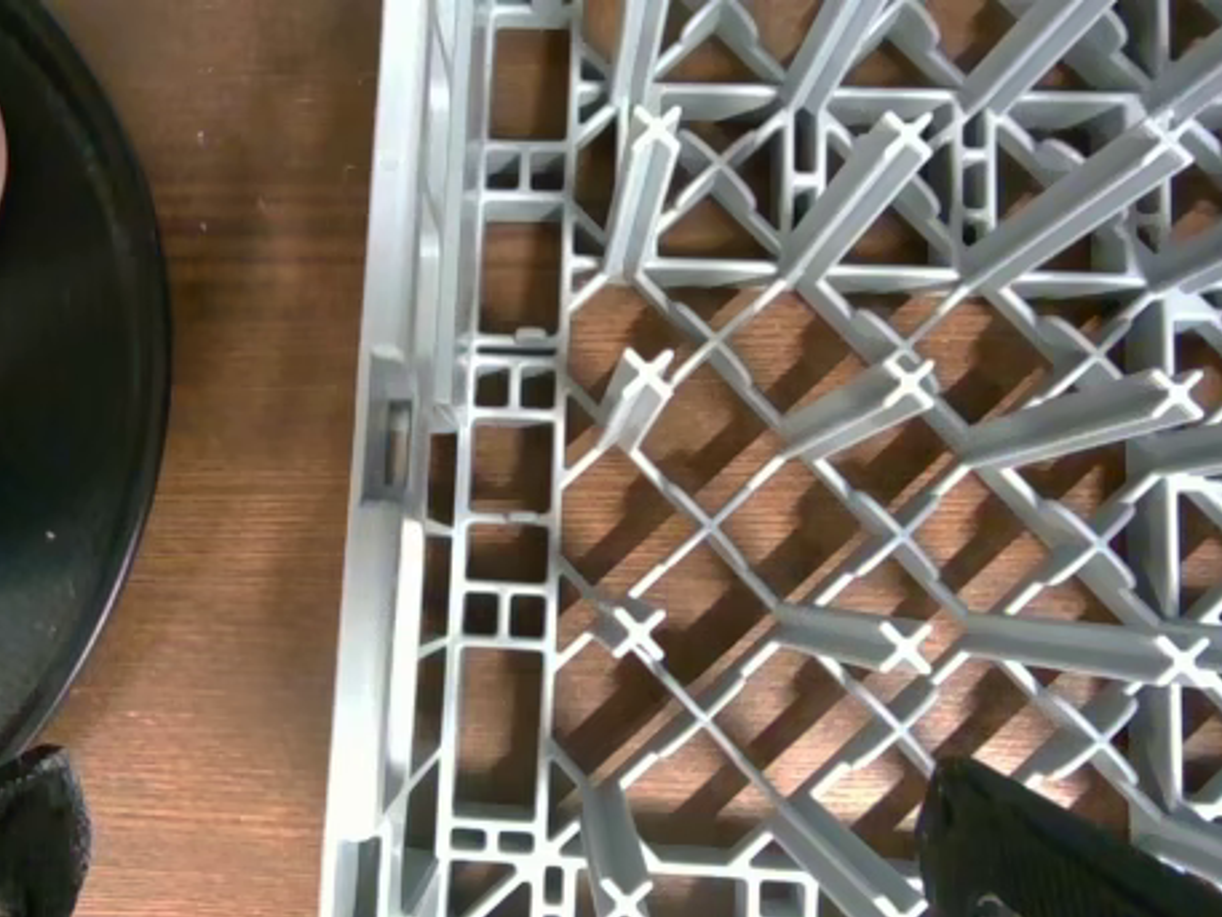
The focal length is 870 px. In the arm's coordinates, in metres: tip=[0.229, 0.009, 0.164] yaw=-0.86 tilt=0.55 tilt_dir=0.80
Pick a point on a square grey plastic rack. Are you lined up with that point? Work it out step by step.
Square grey plastic rack: at (851, 495)
Going straight down, the gripper lands at: (522, 662)
Gap right in the picture ~ 0.096 m
Gap up in the picture ~ 0.050 m
Picture right, in the arm's axes = (cos(yaw), sin(yaw)) = (cos(-0.86), sin(-0.86)) = (0.652, -0.758)
Picture up, in the arm's axes = (-sin(yaw), cos(yaw)) = (0.758, 0.652)
Move = gap right * picture right + gap up * picture up = 0.096 * (0.652, -0.758) + 0.050 * (0.758, 0.652) = (0.100, -0.040) m
Target = tip + move = (0.229, 0.009) + (0.100, -0.040) = (0.329, -0.031) m
Length of the move = sqrt(0.100**2 + (-0.040)**2) = 0.108 m
Lined up (within 0.02 m)? 0.108 >= 0.02, so no
